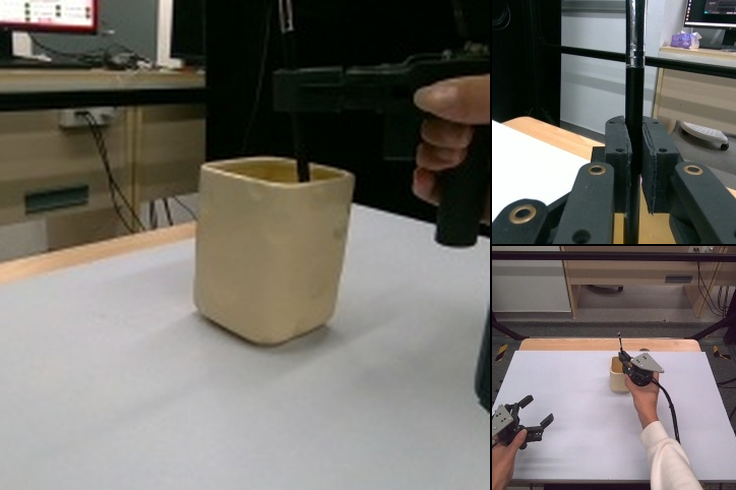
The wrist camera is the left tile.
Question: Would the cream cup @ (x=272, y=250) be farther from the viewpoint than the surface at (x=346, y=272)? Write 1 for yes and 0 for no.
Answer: 0

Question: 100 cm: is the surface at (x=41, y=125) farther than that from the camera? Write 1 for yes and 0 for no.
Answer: 1

